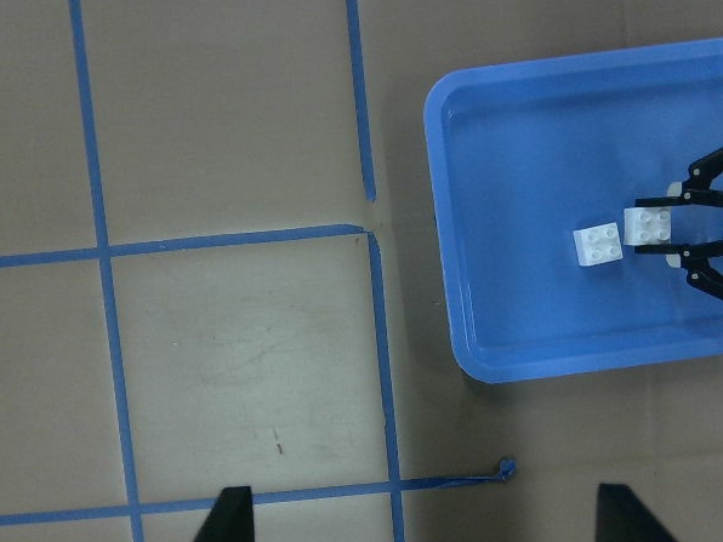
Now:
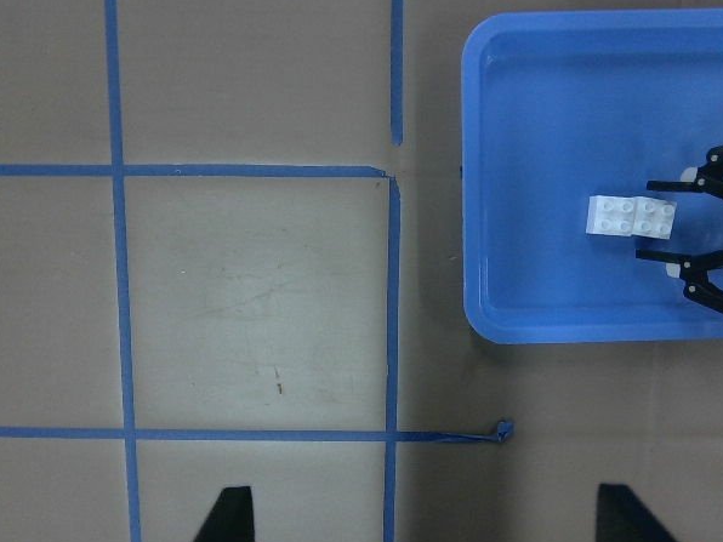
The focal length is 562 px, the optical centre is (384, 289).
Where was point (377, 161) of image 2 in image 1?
[354, 218]
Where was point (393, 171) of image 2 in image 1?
[370, 226]
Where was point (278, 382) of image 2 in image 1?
[277, 443]
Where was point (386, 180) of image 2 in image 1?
[364, 235]
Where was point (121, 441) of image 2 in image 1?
[127, 518]
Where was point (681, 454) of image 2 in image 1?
[685, 475]
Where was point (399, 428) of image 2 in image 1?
[403, 477]
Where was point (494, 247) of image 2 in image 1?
[476, 290]
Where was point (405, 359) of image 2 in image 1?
[401, 408]
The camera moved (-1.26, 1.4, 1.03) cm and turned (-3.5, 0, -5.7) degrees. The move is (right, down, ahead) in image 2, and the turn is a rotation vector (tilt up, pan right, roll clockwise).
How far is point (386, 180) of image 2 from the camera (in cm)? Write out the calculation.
In image 1: (364, 235)
Lens distortion: small
With the camera's turn undone = (364, 235) rotated by (3.5, 0, 5.7) degrees = (371, 198)
Shift in y = 198 - 180 = 18 px
Pixels from centre = 198 - 289 = -91 px
Depth = (focal length * move down - pixels from centre * move ahead) / shift = (562 * 1.4 - (-91) * 1.03) / 18 = (786.8 - (-93.73)) / 18 = 880.53 / 18 = 48.9 cm
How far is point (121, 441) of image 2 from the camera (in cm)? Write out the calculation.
In image 1: (127, 518)
Lens distortion: small
With the camera's turn undone = (127, 518) rotated by (3.5, 0, 5.7) degrees = (113, 453)
Shift in y = 453 - 441 = 12 px
Pixels from centre = 453 - 289 = 164 px
Depth = (focal length * move down - pixels from centre * move ahead) / shift = (562 * 1.4 - 164 * 1.03) / 12 = (786.8 - 168.92) / 12 = 617.88 / 12 = 51.5 cm
